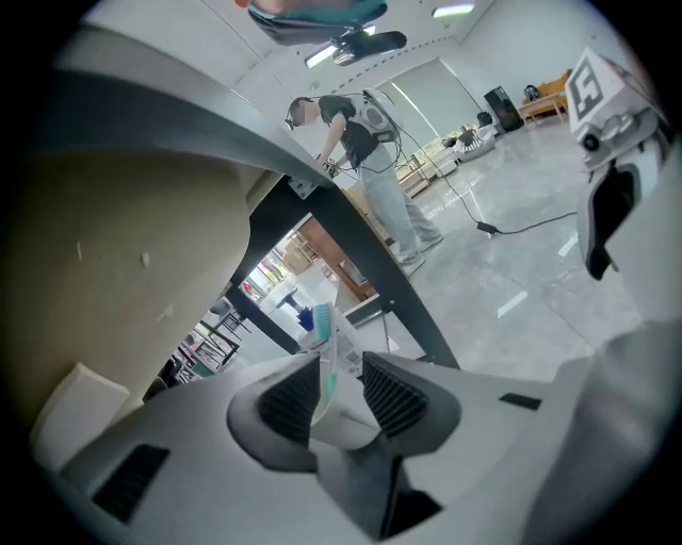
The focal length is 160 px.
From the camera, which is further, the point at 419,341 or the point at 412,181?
the point at 412,181

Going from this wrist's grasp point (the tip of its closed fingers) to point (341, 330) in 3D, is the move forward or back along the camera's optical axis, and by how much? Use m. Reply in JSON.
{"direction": "forward", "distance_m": 0.086}

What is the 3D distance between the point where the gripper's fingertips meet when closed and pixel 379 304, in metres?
0.226

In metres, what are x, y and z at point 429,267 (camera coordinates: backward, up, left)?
(-1.015, 0.037, -0.605)

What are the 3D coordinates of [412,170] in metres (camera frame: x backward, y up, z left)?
(-3.037, 2.274, -1.587)

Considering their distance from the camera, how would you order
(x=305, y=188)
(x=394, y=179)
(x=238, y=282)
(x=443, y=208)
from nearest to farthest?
1. (x=305, y=188)
2. (x=238, y=282)
3. (x=394, y=179)
4. (x=443, y=208)

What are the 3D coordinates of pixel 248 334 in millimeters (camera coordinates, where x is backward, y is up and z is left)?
(-1905, -828, 1236)

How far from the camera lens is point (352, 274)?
3.617ft

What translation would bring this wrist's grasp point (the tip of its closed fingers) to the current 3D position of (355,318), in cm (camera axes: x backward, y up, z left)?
(-23.5, -4.7, -2.3)

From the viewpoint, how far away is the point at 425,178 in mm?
2936

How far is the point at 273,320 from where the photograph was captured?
0.396 meters

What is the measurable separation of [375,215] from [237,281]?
93.0 centimetres

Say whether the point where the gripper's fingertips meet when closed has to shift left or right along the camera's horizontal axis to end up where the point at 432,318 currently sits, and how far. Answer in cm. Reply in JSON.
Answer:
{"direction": "right", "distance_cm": 20.0}

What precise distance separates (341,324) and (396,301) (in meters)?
0.166

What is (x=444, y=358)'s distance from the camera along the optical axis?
387 millimetres

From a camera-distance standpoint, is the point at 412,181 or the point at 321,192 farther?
the point at 412,181

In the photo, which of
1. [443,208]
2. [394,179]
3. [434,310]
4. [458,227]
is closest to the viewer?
[434,310]

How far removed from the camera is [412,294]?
30.9 cm

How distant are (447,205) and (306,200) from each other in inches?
80.45

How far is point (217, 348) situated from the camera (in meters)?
1.680

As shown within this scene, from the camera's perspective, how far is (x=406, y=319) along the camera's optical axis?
0.335 metres

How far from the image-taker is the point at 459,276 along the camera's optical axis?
776mm

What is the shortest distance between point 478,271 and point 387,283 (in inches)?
29.53

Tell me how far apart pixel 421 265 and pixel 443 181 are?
2.528 m

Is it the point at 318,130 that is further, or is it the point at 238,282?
the point at 318,130

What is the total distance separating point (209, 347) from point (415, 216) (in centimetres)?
281.9

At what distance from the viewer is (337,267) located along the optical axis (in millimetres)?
1066
